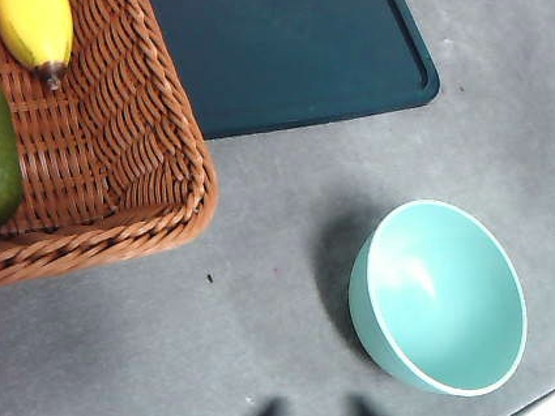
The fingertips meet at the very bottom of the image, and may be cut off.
In the direction the gripper is pointing, how far off is the banana at (29, 7), in cm?
About 20.7 centimeters.
Horizontal alignment with the banana at (29, 7) requires moving which way, left or right?
Left.
Homework: in the wrist camera image, how far above or below the gripper axis is the banana at (29, 7), in cm?
8.9 centimeters up.
